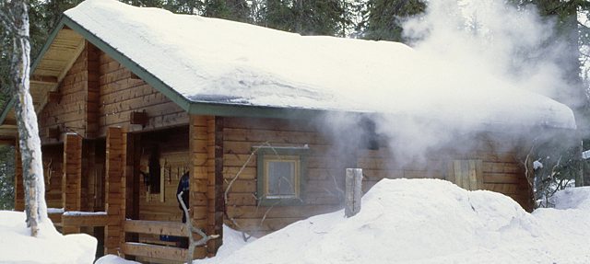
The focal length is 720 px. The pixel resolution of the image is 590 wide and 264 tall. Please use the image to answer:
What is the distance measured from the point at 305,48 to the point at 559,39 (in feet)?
35.5

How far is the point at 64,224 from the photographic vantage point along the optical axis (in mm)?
13797

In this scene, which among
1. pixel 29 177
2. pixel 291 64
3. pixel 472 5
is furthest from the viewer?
pixel 472 5

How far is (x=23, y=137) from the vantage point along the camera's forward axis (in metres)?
7.04

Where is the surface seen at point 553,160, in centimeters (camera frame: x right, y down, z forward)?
(898, 99, 2508)

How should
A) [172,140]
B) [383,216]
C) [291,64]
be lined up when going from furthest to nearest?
[172,140]
[291,64]
[383,216]

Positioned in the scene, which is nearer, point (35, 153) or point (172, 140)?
point (35, 153)

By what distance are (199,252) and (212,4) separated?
1728cm

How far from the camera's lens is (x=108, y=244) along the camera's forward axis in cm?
1365

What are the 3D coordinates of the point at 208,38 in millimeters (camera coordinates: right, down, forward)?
(-1677, -1829, 14047)

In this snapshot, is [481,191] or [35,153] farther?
[481,191]

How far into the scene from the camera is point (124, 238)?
1362 cm

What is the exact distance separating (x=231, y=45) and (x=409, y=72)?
173 inches

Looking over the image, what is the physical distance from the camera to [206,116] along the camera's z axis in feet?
38.4

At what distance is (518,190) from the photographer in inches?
640

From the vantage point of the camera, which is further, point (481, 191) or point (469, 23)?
point (469, 23)

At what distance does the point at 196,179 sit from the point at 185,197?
5.66 ft

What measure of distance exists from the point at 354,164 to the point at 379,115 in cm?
110

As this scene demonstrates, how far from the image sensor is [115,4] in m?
15.5

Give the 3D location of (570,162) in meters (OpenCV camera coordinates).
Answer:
(9.35, 1.03, 24.53)

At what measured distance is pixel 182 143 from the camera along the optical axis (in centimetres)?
1560

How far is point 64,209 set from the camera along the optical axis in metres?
14.5

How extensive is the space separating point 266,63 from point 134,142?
313 centimetres
